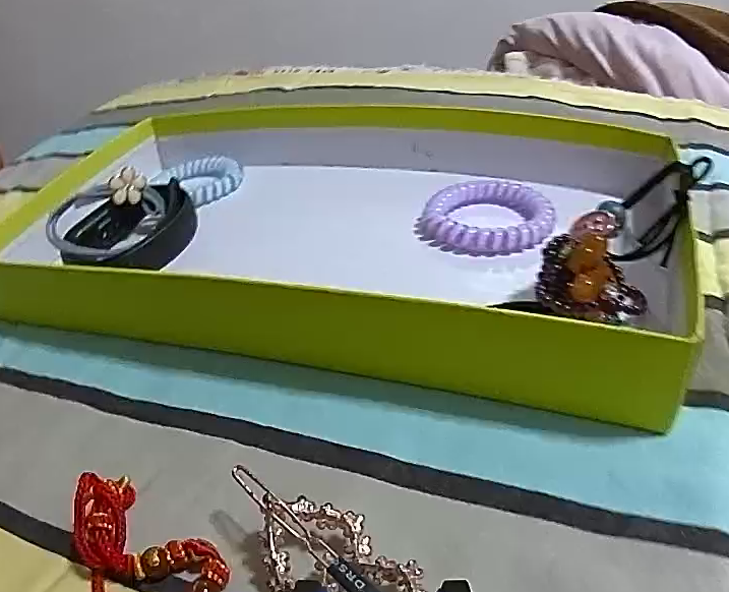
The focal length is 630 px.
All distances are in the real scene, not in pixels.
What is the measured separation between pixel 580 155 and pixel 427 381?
154mm

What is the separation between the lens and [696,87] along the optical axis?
1.611 ft

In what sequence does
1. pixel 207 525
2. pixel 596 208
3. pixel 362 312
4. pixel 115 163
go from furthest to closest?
pixel 115 163 → pixel 596 208 → pixel 362 312 → pixel 207 525

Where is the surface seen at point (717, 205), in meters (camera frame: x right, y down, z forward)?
(0.163, -0.051, 0.261)

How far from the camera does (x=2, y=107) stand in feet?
4.10

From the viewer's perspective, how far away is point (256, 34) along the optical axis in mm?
1273

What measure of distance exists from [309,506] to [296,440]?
2.9 centimetres

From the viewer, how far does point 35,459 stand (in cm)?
17.8

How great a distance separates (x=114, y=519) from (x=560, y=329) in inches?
4.81

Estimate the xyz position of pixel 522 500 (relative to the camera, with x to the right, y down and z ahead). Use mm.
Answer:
(40, 50, 147)

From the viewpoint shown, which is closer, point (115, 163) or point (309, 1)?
point (115, 163)

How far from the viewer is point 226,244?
26.5 cm

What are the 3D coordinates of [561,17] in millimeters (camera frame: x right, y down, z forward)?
(223, -339, 662)

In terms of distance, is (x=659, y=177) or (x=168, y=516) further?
(x=659, y=177)

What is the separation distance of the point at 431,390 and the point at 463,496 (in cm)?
4.0

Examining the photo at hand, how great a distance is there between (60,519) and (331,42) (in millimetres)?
1312

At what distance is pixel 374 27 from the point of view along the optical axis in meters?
1.30

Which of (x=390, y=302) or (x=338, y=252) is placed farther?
(x=338, y=252)

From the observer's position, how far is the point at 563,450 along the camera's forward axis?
0.520ft

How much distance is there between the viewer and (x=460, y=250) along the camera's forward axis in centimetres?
23.9

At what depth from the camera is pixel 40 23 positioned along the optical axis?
1.16 metres

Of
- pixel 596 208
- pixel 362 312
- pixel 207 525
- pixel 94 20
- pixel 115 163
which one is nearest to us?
pixel 207 525

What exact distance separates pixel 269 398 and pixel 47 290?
10.4 centimetres
